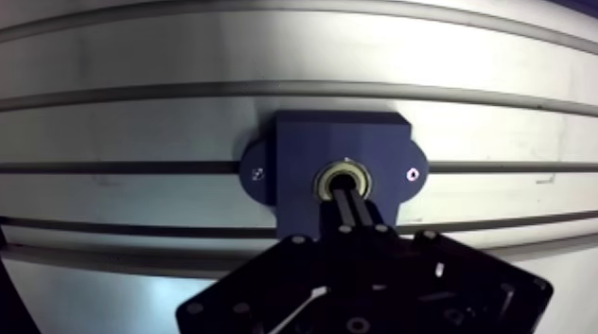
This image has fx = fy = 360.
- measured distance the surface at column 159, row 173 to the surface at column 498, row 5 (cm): 24.4
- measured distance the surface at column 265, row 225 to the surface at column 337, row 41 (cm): 12.8
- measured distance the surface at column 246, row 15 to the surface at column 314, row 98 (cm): 6.2
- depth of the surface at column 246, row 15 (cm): 18.6
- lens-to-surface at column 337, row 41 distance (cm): 19.5
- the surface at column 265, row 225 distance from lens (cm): 24.3
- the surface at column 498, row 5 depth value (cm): 18.8
